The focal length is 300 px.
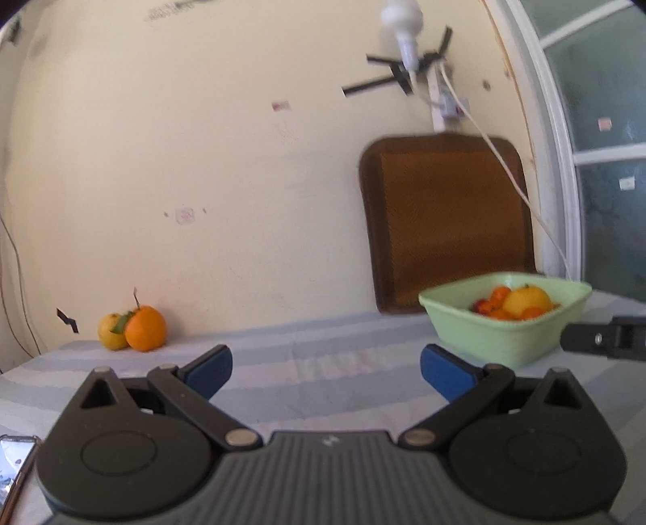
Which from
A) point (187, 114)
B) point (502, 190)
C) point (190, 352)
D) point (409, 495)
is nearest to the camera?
point (409, 495)

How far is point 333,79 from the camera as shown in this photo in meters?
0.47

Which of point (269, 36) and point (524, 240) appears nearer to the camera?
point (269, 36)

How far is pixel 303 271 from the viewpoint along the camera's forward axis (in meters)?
0.52

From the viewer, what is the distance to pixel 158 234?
0.48 metres

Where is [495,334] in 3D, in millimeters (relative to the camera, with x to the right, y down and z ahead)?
(141, 50, 227)

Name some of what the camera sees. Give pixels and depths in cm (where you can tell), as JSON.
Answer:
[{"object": "yellow fruit", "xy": [112, 332], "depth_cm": 40.6}, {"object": "orange", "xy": [145, 328], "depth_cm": 41.6}, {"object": "brown woven mat", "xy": [448, 222], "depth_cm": 51.6}, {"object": "big yellow-orange fruit", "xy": [527, 299], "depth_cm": 26.3}, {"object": "pale green basin", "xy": [501, 339], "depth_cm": 22.3}, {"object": "phone", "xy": [16, 469]}]

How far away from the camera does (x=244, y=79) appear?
451 mm

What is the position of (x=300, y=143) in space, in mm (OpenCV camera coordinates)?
(-51, -231, 485)

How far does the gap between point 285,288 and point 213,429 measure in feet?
1.53

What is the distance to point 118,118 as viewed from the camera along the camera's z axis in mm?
425

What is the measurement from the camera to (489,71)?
0.50m

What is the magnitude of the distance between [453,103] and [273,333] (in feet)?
1.65

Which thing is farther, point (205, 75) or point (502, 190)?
point (502, 190)

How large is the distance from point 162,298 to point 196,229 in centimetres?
14.8

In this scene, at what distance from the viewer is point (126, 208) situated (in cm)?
46.3

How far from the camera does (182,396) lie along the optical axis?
0.07 m

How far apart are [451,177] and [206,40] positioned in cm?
56.0
